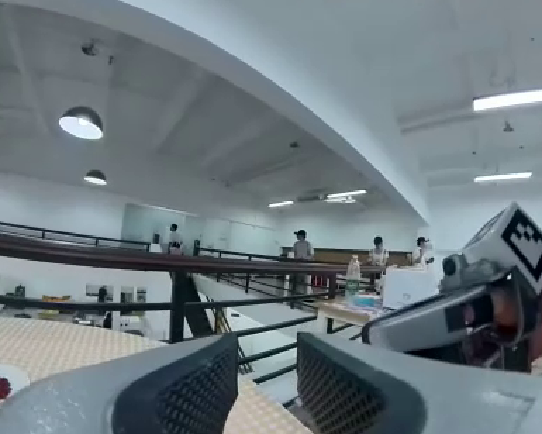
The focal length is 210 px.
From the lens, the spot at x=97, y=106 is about 11.2 feet away.
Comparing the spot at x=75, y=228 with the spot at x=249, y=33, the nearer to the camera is the spot at x=249, y=33.
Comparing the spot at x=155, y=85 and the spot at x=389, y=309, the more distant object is the spot at x=155, y=85.
